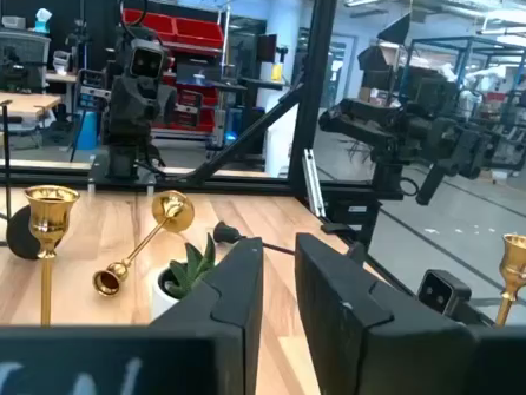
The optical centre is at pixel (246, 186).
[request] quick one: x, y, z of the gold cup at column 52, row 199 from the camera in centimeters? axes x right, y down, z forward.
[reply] (-12.3, 0.9, 24.2)
